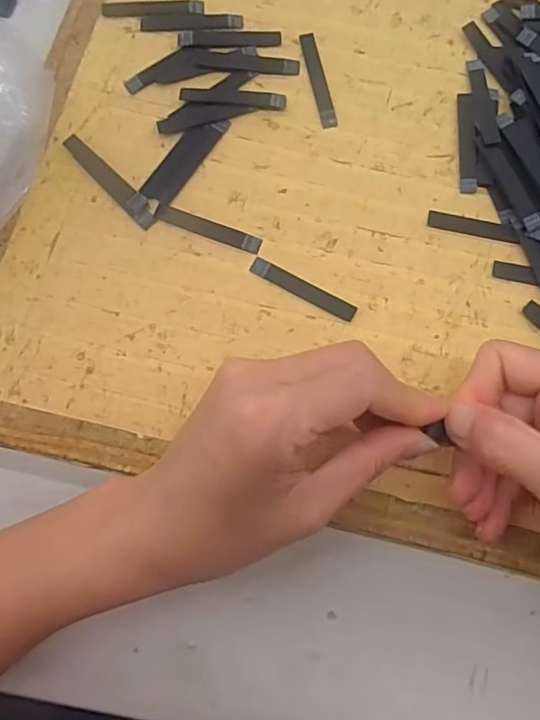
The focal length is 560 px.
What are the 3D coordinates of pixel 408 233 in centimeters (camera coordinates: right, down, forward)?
(7.6, -7.0, 29.4)

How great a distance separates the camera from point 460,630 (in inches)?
11.28

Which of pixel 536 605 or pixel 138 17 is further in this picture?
pixel 138 17

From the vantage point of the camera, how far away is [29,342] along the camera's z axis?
30.2 cm

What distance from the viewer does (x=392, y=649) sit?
0.29 m

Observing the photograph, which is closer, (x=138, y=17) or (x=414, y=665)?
(x=414, y=665)

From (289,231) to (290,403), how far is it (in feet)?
0.42

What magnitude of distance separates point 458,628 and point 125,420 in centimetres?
19.2

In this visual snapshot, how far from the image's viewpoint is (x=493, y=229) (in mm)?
291

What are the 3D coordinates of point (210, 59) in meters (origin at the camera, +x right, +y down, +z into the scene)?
(-0.035, -0.177, 0.311)

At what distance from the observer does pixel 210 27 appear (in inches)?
12.35

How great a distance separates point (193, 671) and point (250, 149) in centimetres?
26.5

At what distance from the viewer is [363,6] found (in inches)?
12.21

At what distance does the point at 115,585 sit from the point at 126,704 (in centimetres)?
8.8

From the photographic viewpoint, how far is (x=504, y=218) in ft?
0.95

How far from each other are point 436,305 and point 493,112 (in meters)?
0.12

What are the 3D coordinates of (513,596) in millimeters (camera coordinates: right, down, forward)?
(121, 114, 286)

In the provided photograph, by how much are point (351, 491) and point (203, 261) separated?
0.14 m

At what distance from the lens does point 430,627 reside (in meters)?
0.29

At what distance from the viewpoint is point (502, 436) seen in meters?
0.21
